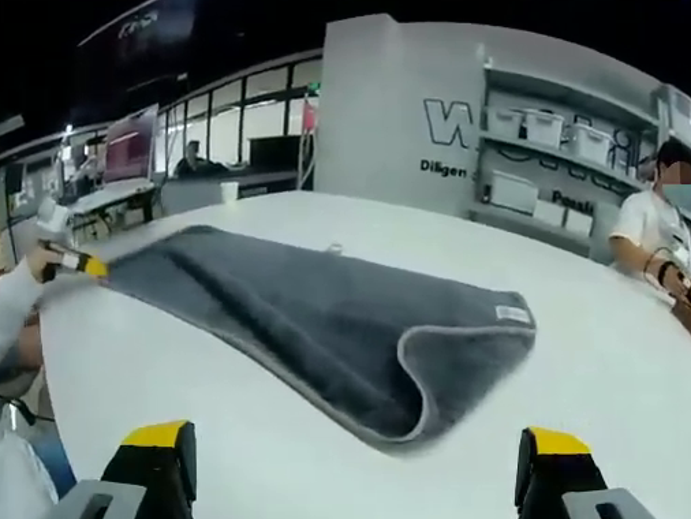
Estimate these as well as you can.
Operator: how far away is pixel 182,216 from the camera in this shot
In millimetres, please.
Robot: Looks like 861 mm.
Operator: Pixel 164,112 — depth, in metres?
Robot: About 5.023 m.
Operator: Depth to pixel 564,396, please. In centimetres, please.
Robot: It's 21.3 cm away.
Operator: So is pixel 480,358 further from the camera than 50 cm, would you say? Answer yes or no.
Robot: no
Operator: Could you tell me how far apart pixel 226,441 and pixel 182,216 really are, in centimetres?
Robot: Around 88.2 cm, point to point.
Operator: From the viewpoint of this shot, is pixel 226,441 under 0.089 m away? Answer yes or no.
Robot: no
